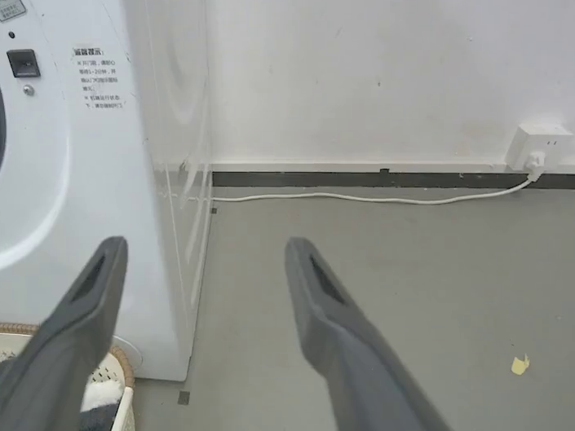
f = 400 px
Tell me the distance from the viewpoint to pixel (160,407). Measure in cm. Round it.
I'd estimate 54 centimeters.
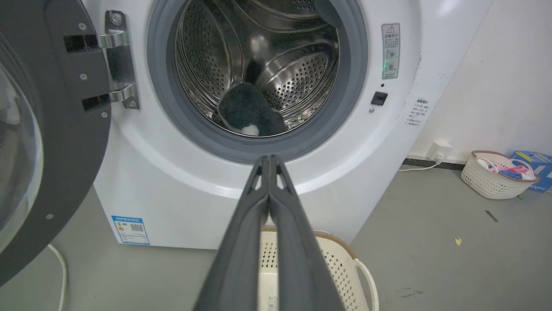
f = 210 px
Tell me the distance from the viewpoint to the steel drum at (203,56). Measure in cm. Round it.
I'd estimate 64 centimeters.
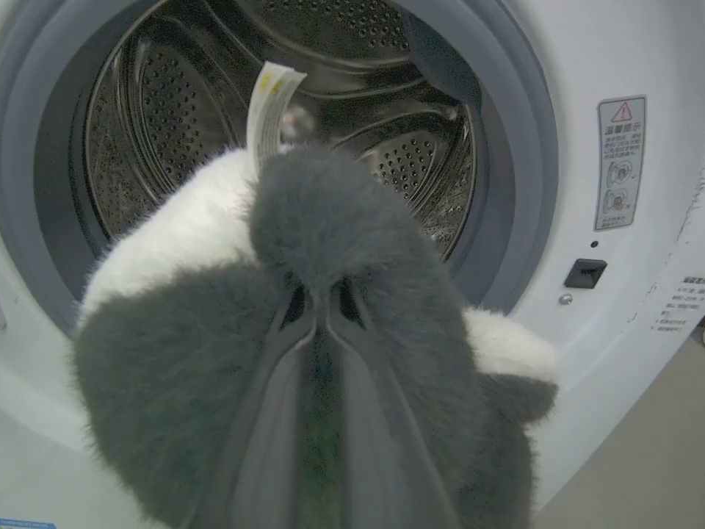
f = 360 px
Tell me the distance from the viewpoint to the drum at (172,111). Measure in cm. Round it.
I'd estimate 49 centimeters.
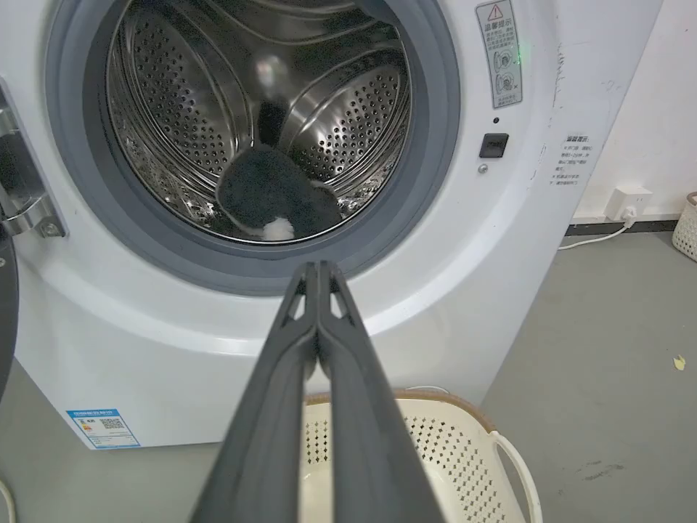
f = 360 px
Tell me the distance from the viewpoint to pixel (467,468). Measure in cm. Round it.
I'd estimate 49 centimeters.
